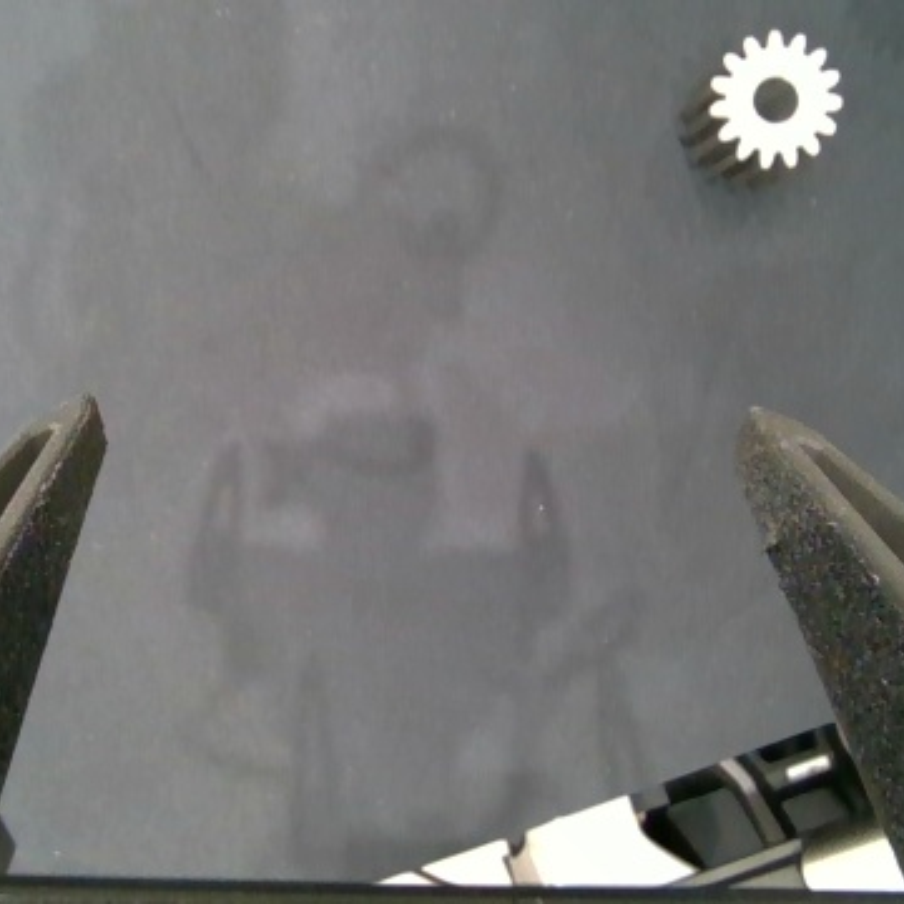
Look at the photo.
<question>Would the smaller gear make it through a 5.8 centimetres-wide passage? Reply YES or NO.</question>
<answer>YES</answer>
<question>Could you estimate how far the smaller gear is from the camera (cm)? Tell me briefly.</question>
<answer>The depth of the smaller gear is 26.0 centimetres.</answer>
